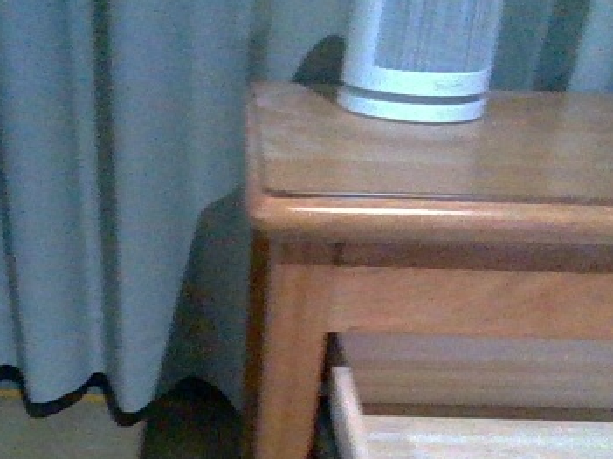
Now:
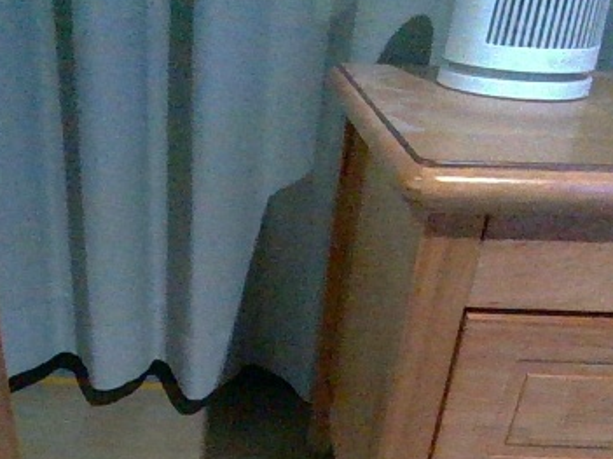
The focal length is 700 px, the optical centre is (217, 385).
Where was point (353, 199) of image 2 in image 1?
hidden
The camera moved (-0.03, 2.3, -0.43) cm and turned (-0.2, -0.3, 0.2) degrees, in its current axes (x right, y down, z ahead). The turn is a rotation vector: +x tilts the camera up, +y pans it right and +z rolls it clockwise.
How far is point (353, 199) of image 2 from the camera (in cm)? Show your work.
Match in image 1: hidden, so can't triangulate
Estimated depth ≈ 69.8 cm
